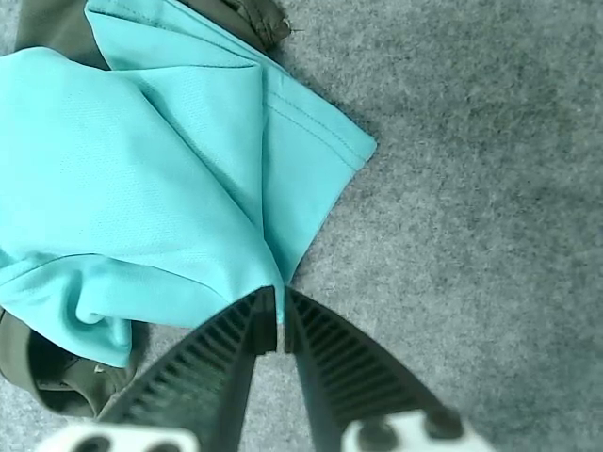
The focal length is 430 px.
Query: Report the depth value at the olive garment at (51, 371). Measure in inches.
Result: Around 7.6 in.
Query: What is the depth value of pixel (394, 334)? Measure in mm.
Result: Around 205 mm.
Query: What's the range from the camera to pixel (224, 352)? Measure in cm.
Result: Around 10.1 cm.
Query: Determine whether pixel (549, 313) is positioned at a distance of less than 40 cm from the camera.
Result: Yep.
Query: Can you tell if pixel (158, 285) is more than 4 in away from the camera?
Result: Yep.
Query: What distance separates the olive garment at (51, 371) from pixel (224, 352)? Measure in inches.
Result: Around 5.3 in.
